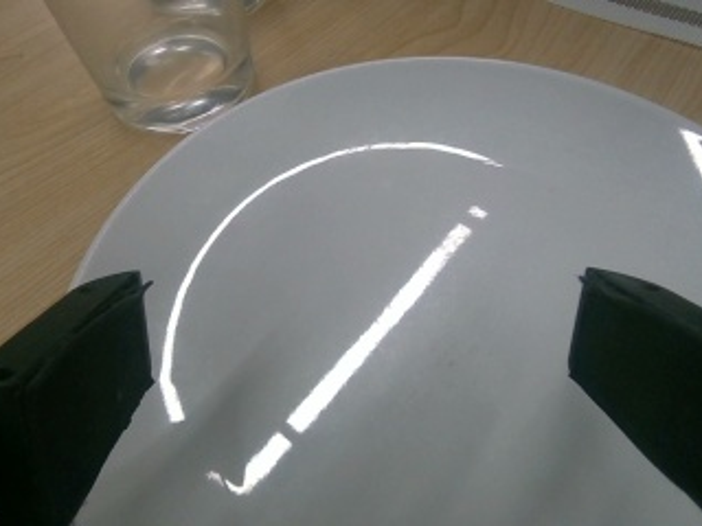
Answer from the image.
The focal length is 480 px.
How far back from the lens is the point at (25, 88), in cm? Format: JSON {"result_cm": 20.6}
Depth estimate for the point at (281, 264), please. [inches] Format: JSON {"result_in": 5.7}
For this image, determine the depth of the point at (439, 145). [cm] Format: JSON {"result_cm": 16.6}
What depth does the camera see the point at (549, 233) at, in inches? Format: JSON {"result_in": 5.9}
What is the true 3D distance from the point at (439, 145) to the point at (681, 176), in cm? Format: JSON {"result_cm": 7.1}
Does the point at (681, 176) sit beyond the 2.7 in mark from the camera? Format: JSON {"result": true}
